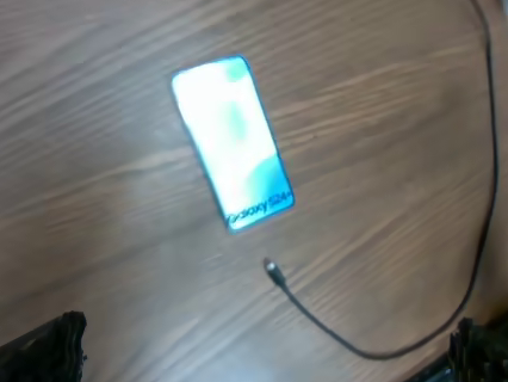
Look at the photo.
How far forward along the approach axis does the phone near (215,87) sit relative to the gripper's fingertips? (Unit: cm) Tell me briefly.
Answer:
29.5cm from the fingertips.
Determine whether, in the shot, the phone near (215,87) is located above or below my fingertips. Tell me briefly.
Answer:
In the shot, the phone near (215,87) is above the fingertips.
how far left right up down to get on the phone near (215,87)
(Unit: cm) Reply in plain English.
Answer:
Needs 5.5cm to the left and 1.0cm up to point at the phone near (215,87).
